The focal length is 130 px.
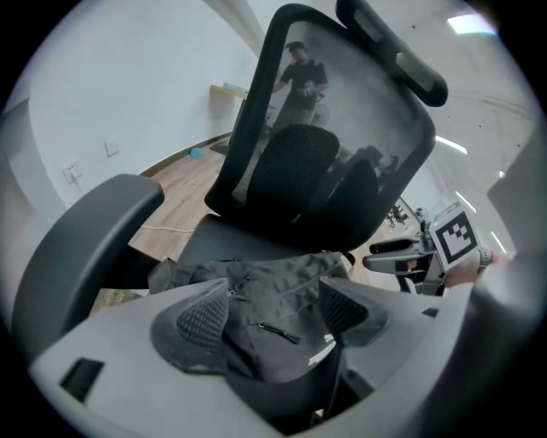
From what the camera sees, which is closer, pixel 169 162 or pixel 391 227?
pixel 169 162

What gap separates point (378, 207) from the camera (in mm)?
276

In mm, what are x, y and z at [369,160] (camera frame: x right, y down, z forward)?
(212, -126, 230)

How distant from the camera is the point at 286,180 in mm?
253

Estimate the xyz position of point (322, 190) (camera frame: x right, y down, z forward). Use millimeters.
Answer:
(109, -60, 268)

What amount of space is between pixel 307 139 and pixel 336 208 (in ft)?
0.566

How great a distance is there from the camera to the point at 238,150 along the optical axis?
228mm

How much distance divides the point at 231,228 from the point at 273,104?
0.278 metres

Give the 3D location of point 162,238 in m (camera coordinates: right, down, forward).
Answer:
(-0.595, 0.112, 0.568)

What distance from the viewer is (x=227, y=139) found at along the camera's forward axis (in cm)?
164.8

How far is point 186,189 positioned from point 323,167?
0.956 metres

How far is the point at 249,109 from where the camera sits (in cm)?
18.7

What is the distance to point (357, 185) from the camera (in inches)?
10.13

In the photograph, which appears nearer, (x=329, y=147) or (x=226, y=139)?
(x=329, y=147)

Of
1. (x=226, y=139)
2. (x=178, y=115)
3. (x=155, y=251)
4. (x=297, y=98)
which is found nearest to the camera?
(x=297, y=98)

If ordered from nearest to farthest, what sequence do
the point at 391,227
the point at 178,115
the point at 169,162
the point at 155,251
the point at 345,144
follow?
the point at 345,144
the point at 155,251
the point at 178,115
the point at 169,162
the point at 391,227

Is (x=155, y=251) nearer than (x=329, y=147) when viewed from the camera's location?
No

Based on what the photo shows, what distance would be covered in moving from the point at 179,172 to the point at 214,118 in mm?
821

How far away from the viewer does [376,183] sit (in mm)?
251

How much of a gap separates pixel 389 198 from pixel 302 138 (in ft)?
0.877

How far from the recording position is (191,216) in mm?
729

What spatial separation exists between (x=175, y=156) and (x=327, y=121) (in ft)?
4.210

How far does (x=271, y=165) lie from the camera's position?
23.9 cm
